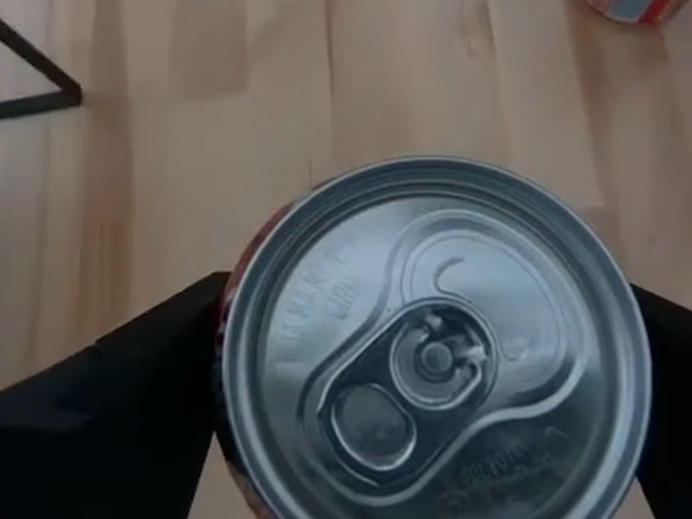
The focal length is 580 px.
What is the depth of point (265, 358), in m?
0.071
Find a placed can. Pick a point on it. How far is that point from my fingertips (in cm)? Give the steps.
Where the fingertips would meet: pixel (411, 305), depth ≈ 11.0 cm
Placed can: pixel (435, 365), depth ≈ 7.2 cm
Ahead = object depth − fingertip depth = 7.2 − 11.0 = -3.8 cm
Right of the fingertips ≈ -0.1 cm
Down from the fingertips ≈ 0.1 cm
Total distance = √(ahead² + right² + down²) = √((-3.8)² + (-0.1)² + 0.1²) = 3.8 cm
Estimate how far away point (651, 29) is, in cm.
31.8
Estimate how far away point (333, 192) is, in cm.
7.8
